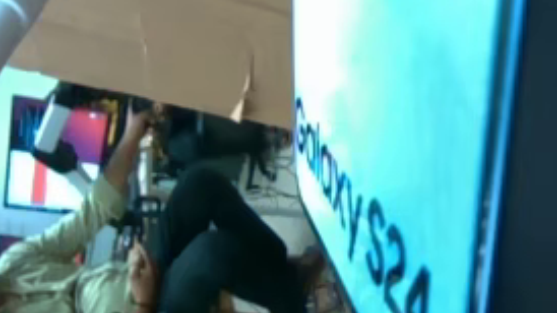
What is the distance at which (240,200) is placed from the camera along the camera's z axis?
95.71 inches

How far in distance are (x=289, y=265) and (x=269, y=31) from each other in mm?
1671

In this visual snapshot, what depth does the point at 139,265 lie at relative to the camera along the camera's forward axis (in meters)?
2.157

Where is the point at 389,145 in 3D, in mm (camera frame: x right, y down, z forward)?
(11, -1, 62)

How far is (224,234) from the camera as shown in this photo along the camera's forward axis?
2195 mm

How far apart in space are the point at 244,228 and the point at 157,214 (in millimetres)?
292

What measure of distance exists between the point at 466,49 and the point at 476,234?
1.3 centimetres

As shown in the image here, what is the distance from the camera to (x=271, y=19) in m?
0.831

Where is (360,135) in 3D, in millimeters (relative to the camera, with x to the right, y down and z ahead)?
(9, -2, 72)

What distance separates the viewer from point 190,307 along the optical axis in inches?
79.56

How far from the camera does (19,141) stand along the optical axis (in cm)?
344.8

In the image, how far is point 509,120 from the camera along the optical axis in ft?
0.130

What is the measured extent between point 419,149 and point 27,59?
831 millimetres

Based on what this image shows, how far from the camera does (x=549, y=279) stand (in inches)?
1.63

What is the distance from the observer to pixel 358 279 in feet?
0.246

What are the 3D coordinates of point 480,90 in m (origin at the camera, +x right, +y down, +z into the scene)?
(0.013, -0.004, 0.043)
